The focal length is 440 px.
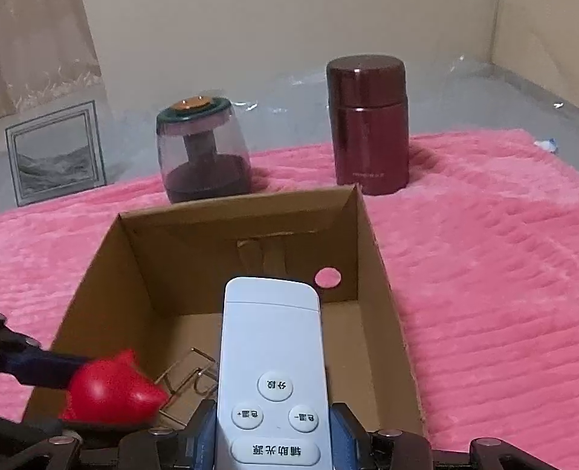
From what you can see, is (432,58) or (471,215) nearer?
(471,215)

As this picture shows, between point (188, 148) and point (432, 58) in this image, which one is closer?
point (188, 148)

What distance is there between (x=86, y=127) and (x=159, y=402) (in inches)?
29.25

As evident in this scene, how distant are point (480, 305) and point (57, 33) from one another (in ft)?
6.90

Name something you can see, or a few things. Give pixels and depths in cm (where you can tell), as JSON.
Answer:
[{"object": "dark red flask", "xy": [369, 126], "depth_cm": 58.8}, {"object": "white remote", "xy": [272, 395], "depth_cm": 13.3}, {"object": "open cardboard box", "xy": [387, 274]}, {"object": "green lid", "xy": [178, 116], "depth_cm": 56.7}]

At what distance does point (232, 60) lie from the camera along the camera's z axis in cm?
125.7

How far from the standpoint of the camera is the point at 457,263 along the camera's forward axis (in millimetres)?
468

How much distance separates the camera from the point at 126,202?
69.2 cm

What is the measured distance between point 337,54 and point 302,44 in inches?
4.21

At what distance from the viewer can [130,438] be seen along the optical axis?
0.09 meters

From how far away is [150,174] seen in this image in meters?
0.80

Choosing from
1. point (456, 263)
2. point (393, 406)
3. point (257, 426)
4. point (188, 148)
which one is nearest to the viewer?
point (257, 426)

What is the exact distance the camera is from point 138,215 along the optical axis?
375 millimetres

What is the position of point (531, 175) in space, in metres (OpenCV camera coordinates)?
(0.365, -0.102, 0.616)

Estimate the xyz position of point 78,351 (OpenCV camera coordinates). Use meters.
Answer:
(-0.143, 0.075, 0.276)

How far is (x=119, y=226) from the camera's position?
373 mm

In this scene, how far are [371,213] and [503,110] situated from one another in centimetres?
57.2

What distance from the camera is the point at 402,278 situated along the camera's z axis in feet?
1.51
